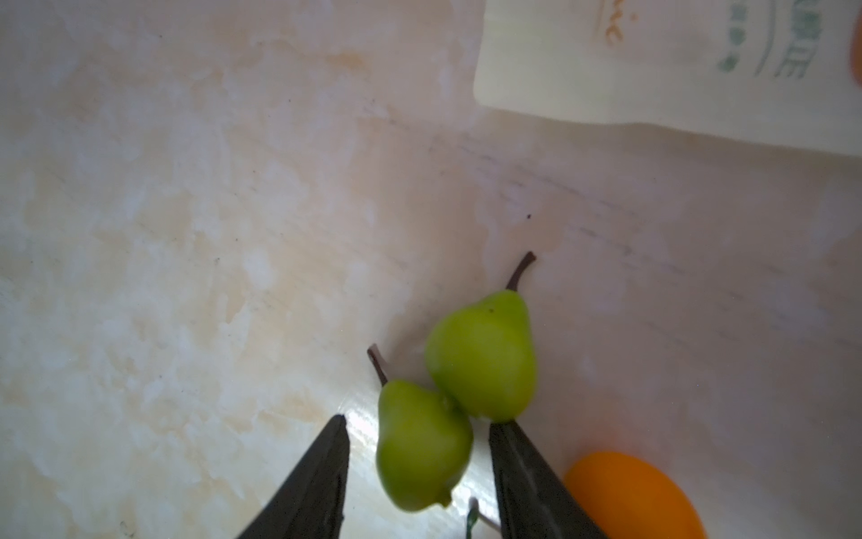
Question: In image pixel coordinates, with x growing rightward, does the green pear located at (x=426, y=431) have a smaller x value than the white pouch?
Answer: Yes.

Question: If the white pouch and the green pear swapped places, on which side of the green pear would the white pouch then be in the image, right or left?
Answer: Left.

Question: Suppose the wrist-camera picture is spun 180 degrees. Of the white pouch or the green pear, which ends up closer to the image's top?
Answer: The green pear.

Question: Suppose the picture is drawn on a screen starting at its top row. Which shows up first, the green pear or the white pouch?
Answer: The white pouch.

